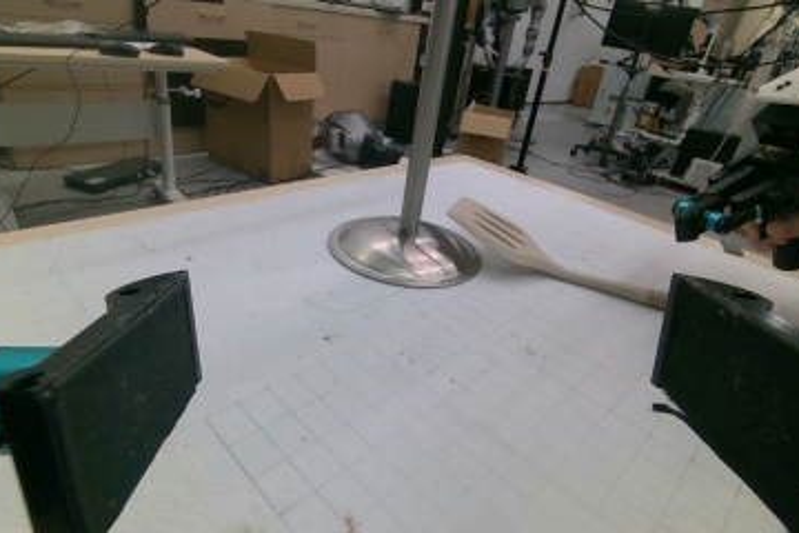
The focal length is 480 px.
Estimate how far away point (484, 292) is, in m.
0.42
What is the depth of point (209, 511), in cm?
21.3
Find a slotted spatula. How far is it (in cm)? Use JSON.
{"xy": [500, 234], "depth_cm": 45.7}
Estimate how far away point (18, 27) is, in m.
1.44
